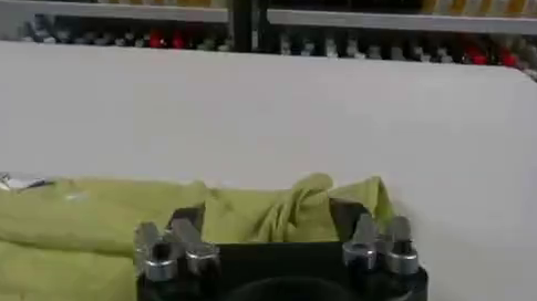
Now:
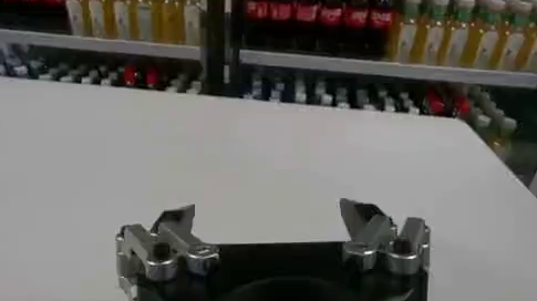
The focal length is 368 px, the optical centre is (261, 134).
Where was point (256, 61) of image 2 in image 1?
[284, 20]
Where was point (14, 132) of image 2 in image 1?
[50, 95]
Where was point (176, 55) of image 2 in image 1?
[203, 19]
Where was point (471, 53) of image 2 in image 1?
[519, 1]
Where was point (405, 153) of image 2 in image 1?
[456, 104]
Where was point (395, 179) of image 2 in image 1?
[447, 131]
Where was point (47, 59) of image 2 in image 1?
[73, 29]
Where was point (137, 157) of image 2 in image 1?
[174, 115]
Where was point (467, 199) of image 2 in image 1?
[529, 150]
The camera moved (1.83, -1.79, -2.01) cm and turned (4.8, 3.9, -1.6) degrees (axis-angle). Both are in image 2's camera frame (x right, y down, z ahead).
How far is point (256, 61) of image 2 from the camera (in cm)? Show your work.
Same point in image 1: (284, 20)
Lens distortion: small
Corrected for the turn = (284, 20) rotated by (-4.8, -3.9, 1.6) degrees = (261, 54)
Parallax in y = 54 - 61 = -7 px, too small to triangulate
Estimated depth ≈ 108.1 cm
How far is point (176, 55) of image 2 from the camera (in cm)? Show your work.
Same point in image 1: (203, 19)
Lens distortion: small
Corrected for the turn = (203, 19) rotated by (-4.8, -3.9, 1.6) degrees = (181, 49)
Parallax in y = 49 - 55 = -6 px, too small to triangulate
Estimated depth ≈ 110.3 cm
